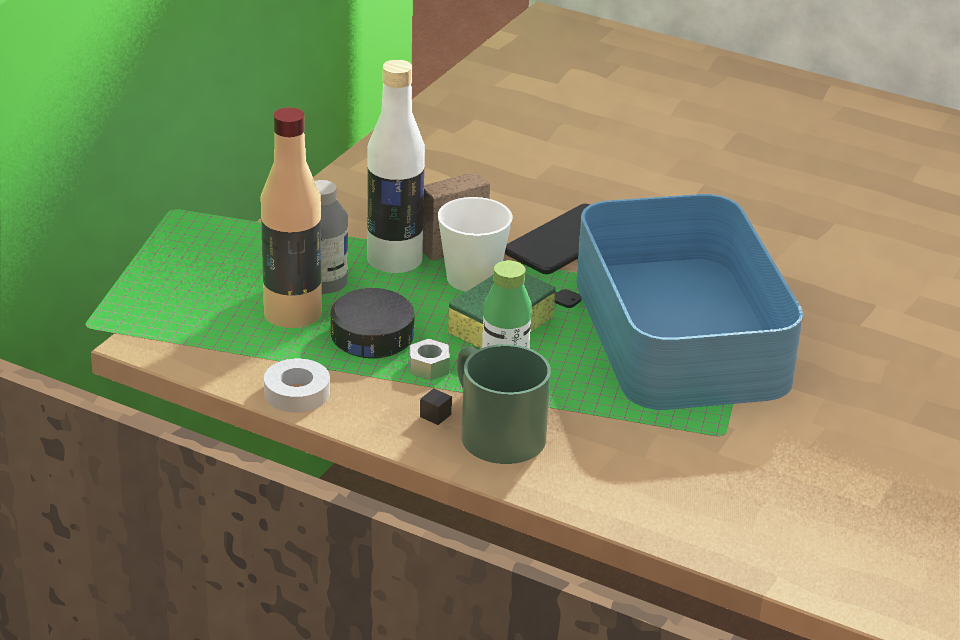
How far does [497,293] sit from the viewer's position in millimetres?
1928

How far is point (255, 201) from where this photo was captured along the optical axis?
2.642m

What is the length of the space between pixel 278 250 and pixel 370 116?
877 millimetres

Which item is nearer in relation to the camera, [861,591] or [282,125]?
[861,591]

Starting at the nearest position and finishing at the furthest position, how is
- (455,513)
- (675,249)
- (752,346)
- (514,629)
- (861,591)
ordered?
(514,629) < (861,591) < (752,346) < (675,249) < (455,513)

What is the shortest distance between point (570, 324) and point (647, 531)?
33.6cm

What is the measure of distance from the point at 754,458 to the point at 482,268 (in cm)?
37.7

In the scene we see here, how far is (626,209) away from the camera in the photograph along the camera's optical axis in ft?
7.041

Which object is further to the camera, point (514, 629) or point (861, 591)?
point (861, 591)

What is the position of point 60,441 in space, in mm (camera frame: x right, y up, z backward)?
(-341, -99, -1637)

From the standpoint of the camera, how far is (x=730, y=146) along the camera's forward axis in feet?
7.950

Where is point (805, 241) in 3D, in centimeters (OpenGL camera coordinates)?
(36.3, 8.8, -224.5)

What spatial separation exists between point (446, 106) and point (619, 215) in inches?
16.28

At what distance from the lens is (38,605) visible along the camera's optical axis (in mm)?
1763

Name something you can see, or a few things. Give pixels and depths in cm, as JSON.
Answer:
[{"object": "bottle", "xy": [291, 229], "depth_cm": 200.0}, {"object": "bin", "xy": [687, 293], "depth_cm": 214.1}]

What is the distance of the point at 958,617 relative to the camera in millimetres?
1733

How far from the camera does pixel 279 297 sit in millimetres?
2047

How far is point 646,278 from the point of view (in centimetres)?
216.3
